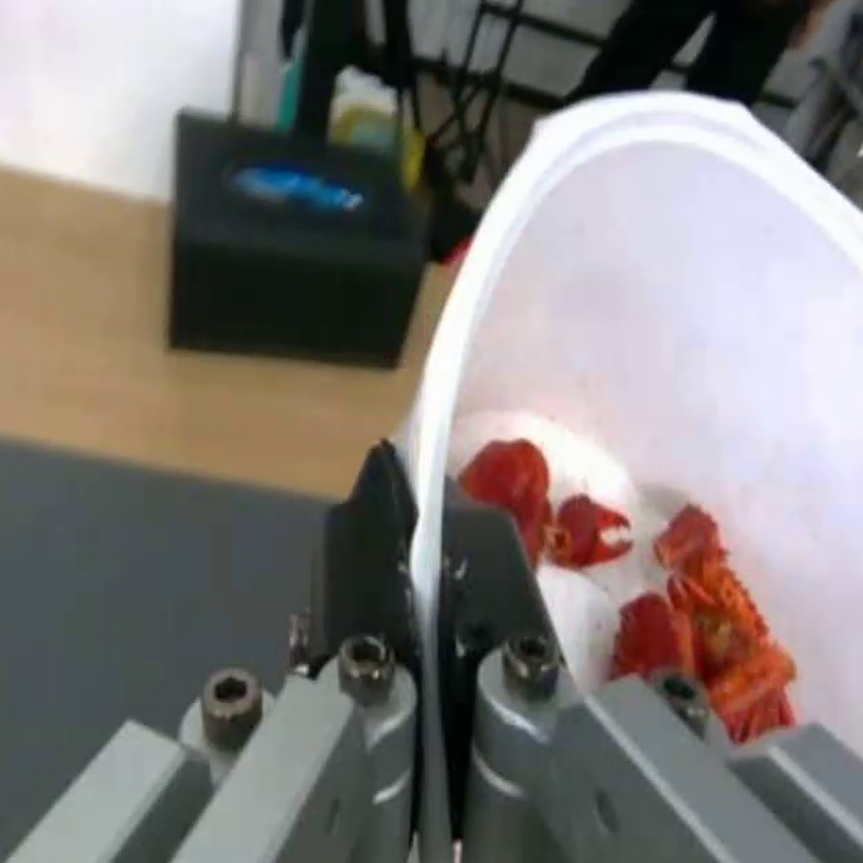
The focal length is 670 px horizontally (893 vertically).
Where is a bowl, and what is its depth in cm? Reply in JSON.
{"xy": [758, 341], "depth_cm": 20.7}
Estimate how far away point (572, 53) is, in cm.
271.9
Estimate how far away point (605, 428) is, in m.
0.23
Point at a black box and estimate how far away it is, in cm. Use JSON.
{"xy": [293, 243], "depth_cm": 51.3}
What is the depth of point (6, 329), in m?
0.53
